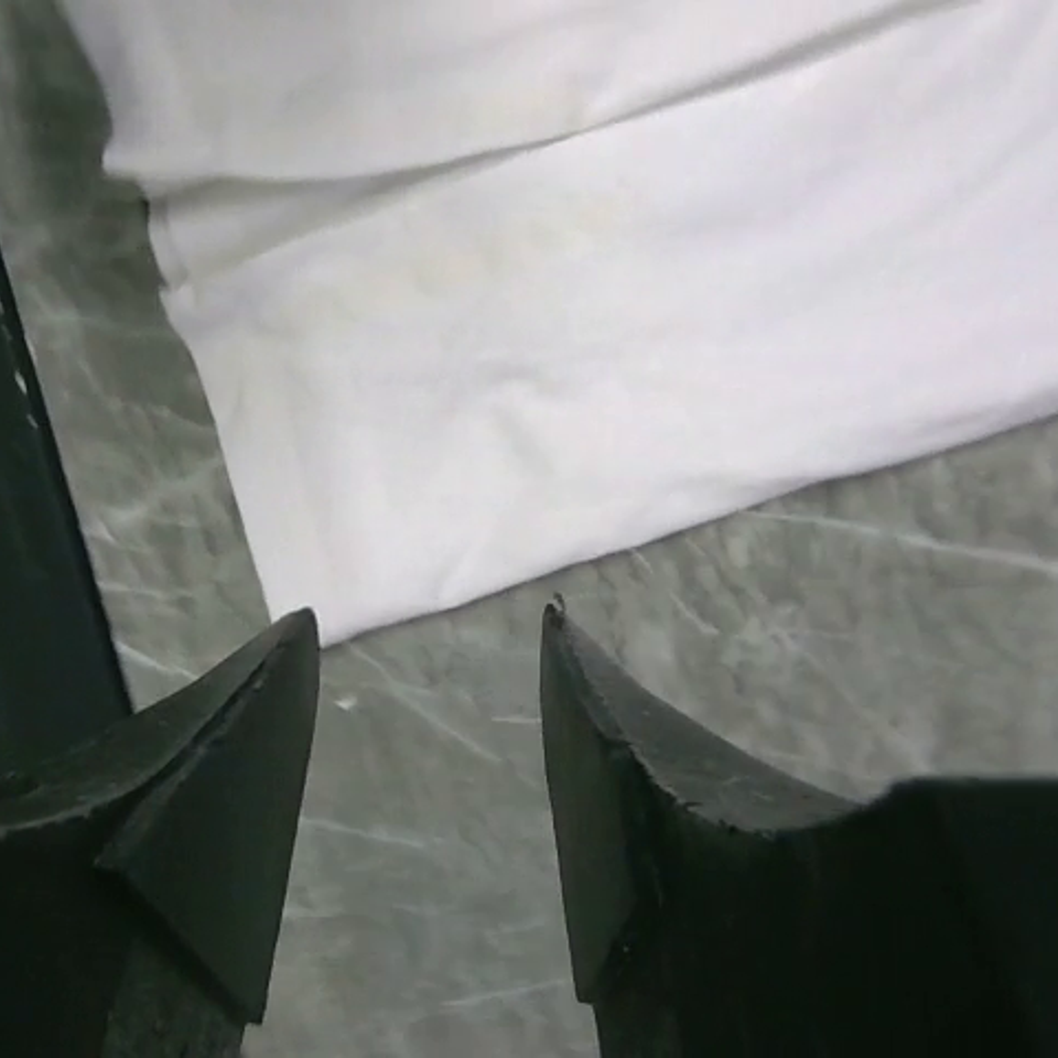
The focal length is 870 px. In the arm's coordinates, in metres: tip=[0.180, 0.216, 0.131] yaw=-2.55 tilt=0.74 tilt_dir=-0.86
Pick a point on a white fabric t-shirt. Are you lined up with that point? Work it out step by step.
White fabric t-shirt: pixel (494, 369)
Spot straight below the gripper: (487, 528)
Gap right in the picture: about 0.002 m
Gap up in the picture: about 0.049 m
Picture right, in the arm's axes = (cos(yaw), sin(yaw)) = (cos(-2.55), sin(-2.55)) = (-0.830, -0.558)
Picture up, in the arm's axes = (-sin(yaw), cos(yaw)) = (0.558, -0.830)
Move = gap right * picture right + gap up * picture up = 0.002 * (-0.830, -0.558) + 0.049 * (0.558, -0.830) = (0.026, -0.042) m
Target = tip + move = (0.180, 0.216) + (0.026, -0.042) = (0.206, 0.174) m
Distance to move = sqrt(0.026^2 + (-0.042)^2) = 0.049 m
Lined up (within 0.02 m)? 0.049 >= 0.02, so no
